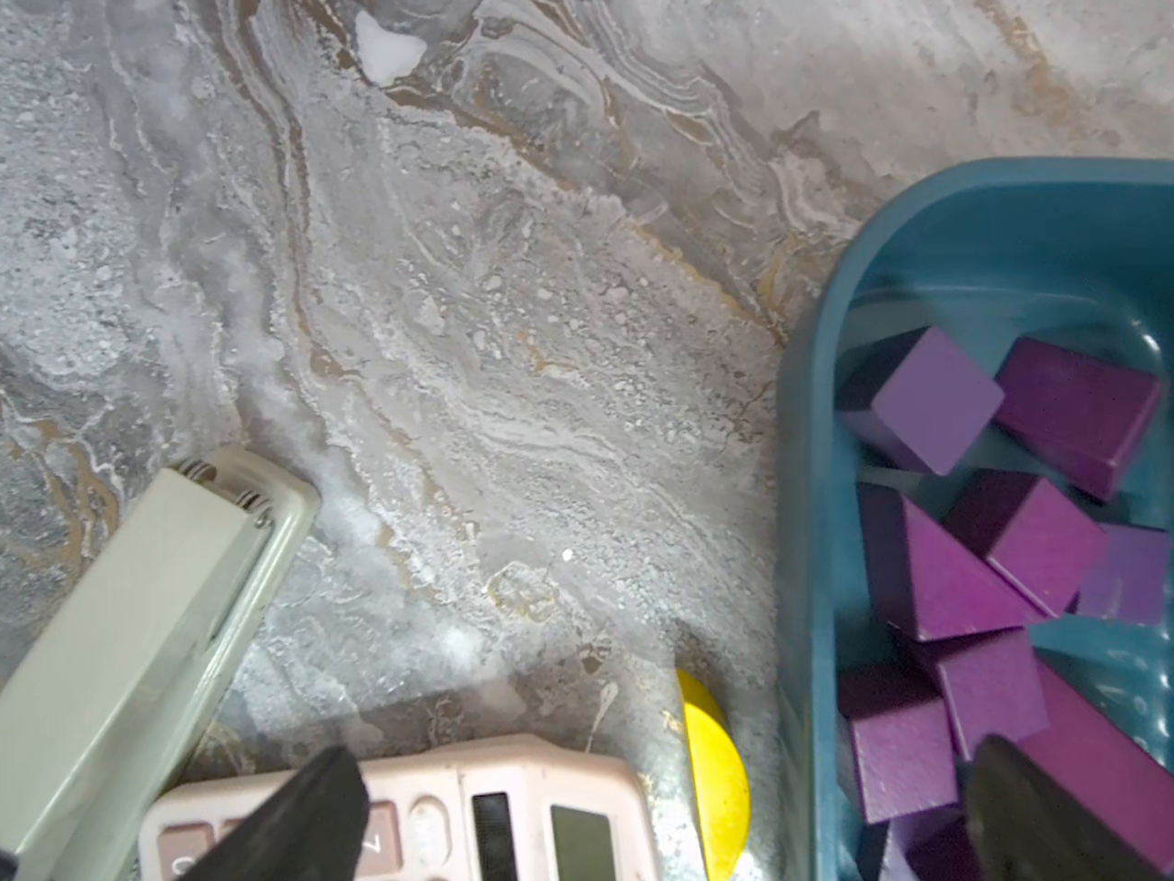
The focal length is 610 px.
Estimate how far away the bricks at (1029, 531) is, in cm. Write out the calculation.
Physical span ≈ 2.9 cm
Edges: (995, 571), (1063, 494)
Span in pixels = sqrt((1063 - 995)^2 + (571 - 494)^2) = 103 px
Distance from the camera = focal length * physical span / span in pixels = 610 * 2.9 / 103 = 17.2 cm
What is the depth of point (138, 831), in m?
0.168
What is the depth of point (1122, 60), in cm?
21.2
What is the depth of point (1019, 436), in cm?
20.0
